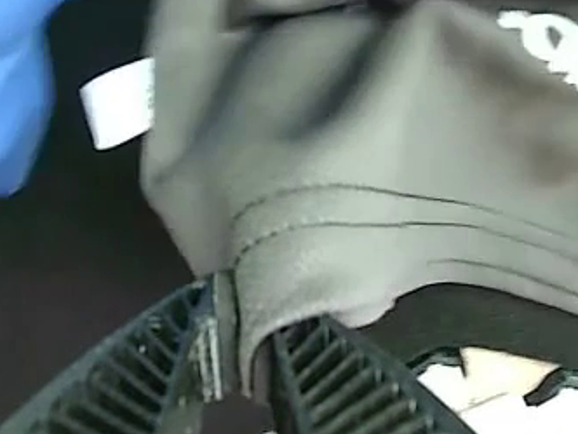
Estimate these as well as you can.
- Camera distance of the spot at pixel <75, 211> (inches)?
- That's 8.8 inches.
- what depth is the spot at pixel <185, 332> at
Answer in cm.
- Approximately 11.8 centimetres.
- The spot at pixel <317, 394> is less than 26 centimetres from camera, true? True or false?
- true
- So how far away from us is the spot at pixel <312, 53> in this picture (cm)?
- I'd say 15.7 centimetres.
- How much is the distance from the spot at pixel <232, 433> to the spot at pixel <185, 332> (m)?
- Looks like 0.187 metres.
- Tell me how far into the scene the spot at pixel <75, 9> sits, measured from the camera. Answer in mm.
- That's 193 millimetres.
